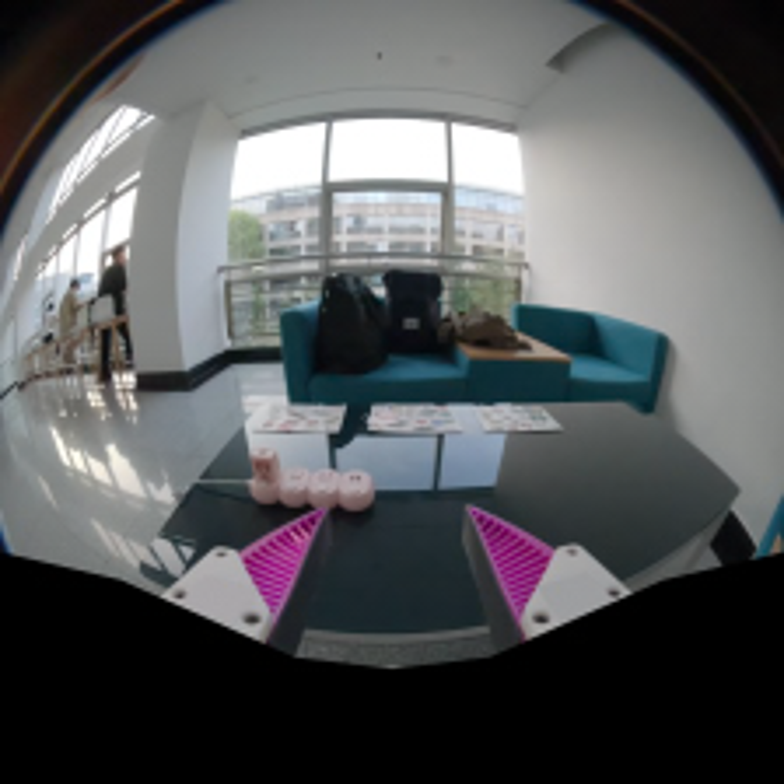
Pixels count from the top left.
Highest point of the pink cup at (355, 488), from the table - 38 mm
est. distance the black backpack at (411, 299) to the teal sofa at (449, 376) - 533 mm
